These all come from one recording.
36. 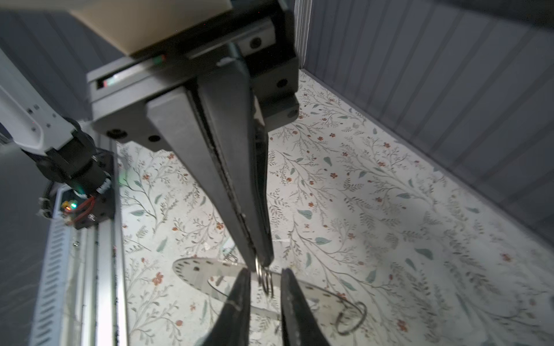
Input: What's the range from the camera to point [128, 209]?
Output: About 42.6 centimetres.
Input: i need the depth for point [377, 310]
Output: That's 30.9 centimetres.
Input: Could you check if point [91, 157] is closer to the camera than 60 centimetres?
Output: Yes.
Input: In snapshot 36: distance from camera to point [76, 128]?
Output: The camera is 35.9 centimetres from point [76, 128].
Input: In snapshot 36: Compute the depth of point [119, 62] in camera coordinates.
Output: Depth: 8.9 centimetres.
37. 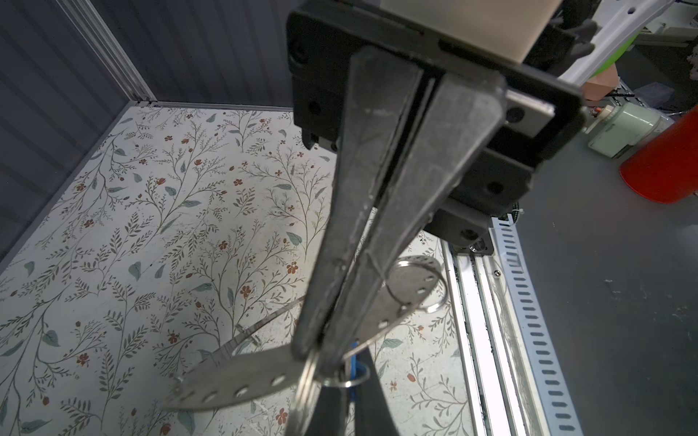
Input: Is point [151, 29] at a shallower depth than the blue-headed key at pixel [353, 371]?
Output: No.
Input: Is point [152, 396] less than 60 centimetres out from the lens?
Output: Yes.
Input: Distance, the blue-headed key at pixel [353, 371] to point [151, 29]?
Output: My estimate is 76.0 centimetres.
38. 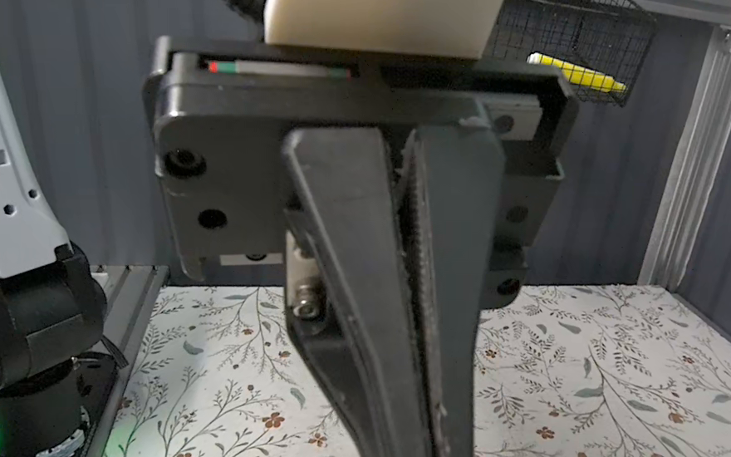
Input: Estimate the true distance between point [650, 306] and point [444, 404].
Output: roughly 75.3 centimetres
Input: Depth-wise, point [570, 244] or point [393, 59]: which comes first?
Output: The closer one is point [393, 59].
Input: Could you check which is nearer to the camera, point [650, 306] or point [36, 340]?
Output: Point [36, 340], it seems.
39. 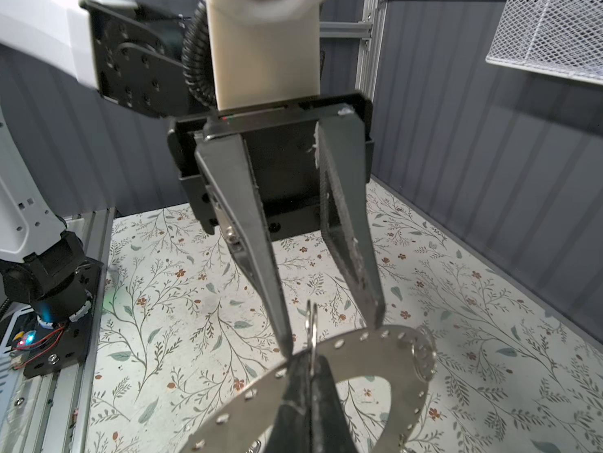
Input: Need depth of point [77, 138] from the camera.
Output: 62.2 centimetres from the camera.
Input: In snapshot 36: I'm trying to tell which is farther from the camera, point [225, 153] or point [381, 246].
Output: I think point [381, 246].
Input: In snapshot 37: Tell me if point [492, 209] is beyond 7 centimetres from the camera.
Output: Yes.
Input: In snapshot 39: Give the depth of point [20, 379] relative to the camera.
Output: Looks like 39.9 centimetres.
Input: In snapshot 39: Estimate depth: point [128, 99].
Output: It's about 20.5 centimetres away.
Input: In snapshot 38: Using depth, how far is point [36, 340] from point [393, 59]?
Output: Straight line: 35.0 centimetres.
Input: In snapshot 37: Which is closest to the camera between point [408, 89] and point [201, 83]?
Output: It looks like point [408, 89] is nearer.
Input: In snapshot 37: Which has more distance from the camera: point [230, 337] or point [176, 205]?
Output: Probably point [176, 205].
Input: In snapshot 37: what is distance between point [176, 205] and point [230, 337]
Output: Roughly 26.0 centimetres.
